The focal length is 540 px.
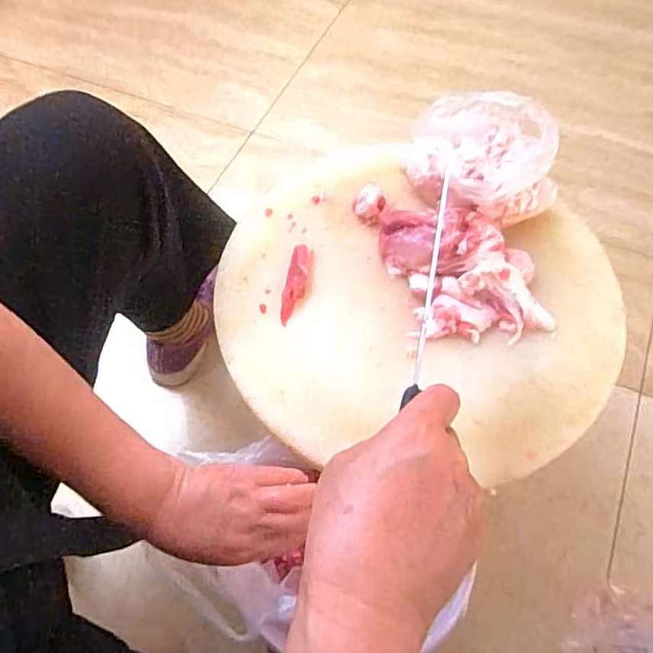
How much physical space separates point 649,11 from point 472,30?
0.467 metres

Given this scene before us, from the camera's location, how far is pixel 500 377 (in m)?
0.509

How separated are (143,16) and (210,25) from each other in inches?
6.87

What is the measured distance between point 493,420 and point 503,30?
1.135 meters

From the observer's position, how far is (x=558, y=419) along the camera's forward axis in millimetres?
485

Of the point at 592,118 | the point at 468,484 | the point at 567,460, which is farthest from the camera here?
the point at 592,118

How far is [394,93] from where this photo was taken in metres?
1.141

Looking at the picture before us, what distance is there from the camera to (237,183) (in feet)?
3.403

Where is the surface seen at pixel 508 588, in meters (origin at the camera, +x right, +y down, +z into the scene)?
(0.235, 0.338, 0.691)

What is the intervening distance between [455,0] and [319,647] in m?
1.507

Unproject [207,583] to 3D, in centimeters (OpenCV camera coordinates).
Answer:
(-10.3, 22.2, 46.4)

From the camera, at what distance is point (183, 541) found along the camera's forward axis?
0.403 m

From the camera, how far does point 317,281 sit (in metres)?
0.568

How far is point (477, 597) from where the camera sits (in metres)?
0.696

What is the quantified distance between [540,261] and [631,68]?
3.057 feet

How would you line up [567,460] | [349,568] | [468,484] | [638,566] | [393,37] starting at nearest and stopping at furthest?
[349,568], [468,484], [638,566], [567,460], [393,37]

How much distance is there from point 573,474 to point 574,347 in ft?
1.028

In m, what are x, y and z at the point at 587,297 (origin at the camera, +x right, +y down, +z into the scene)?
(0.266, -0.030, 0.546)

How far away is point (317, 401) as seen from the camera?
1.643ft

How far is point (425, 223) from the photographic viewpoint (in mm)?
546

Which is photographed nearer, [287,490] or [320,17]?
[287,490]

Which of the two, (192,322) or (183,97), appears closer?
(192,322)

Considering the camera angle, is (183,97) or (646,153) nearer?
(646,153)
